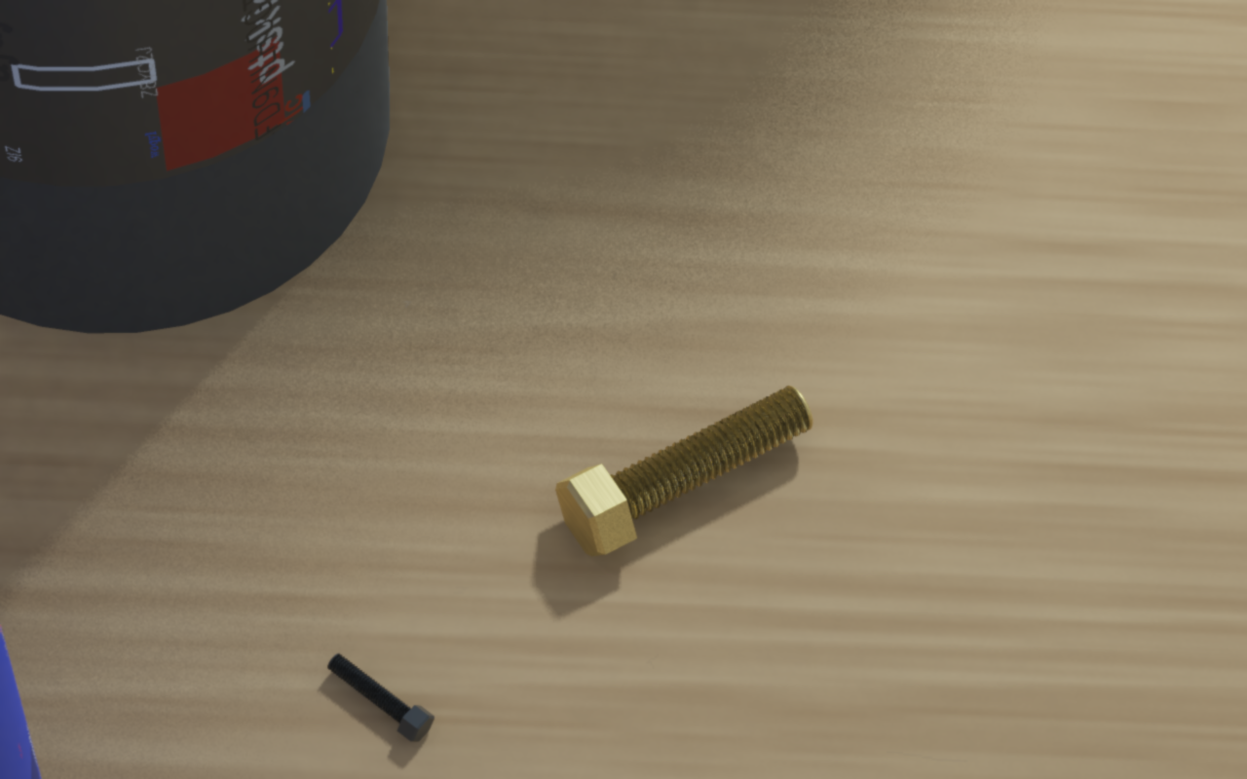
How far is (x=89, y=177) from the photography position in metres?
0.465

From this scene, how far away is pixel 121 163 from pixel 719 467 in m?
0.102

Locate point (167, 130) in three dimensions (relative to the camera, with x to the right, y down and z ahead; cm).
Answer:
(-6.6, -3.8, 45.9)

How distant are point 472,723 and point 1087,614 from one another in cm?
9.5

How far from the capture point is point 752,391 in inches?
19.68

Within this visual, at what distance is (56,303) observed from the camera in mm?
494

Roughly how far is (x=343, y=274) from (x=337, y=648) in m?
0.068

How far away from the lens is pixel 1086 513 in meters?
0.491

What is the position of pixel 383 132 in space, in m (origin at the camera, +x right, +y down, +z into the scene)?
(-0.039, -0.042, 0.516)

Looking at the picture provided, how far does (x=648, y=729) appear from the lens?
468 millimetres

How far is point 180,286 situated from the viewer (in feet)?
1.616

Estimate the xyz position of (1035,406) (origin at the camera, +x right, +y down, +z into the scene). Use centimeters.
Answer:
(6.5, 0.3, 50.1)

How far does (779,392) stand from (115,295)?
105mm

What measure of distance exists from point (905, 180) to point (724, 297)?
0.128 feet

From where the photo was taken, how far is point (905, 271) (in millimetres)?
514

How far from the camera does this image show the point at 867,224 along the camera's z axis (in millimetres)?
518

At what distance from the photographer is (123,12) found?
43.4cm

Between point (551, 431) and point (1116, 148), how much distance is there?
0.362 ft
